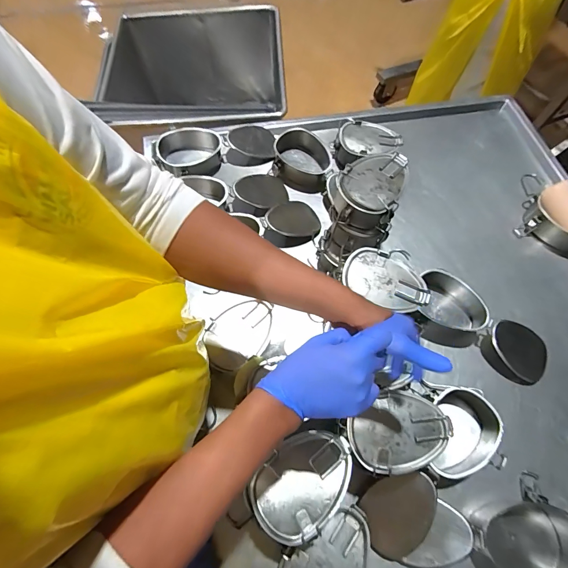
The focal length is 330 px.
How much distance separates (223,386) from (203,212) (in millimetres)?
378

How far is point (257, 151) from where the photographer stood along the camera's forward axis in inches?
35.36

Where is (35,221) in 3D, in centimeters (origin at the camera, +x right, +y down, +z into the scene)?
(-15.8, -4.0, 21.2)

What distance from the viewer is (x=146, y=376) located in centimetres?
29.4

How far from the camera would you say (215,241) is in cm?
38.2

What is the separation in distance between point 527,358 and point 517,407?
106mm

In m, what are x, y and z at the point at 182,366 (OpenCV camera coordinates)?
(-0.108, 0.088, 0.358)

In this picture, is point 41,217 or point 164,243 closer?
point 41,217

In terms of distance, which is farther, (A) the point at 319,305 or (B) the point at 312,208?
(B) the point at 312,208

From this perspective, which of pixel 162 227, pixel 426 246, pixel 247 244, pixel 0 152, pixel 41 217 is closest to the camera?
pixel 0 152

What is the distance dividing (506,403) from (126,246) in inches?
29.63

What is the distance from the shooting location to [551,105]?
1501 millimetres

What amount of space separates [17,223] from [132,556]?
289 mm

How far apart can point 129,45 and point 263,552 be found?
5.904 ft

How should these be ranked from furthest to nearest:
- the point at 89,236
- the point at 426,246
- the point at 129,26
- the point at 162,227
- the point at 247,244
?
1. the point at 129,26
2. the point at 426,246
3. the point at 247,244
4. the point at 162,227
5. the point at 89,236

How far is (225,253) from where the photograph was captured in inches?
15.13

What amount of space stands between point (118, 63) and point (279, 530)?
179.4cm

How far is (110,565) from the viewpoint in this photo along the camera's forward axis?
0.28 metres

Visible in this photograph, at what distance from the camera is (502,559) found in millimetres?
567

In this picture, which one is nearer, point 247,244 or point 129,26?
point 247,244

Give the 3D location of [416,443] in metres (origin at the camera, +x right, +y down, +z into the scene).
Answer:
(0.210, 0.253, 0.529)

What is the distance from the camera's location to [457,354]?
0.72 metres

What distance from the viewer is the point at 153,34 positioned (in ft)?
5.16
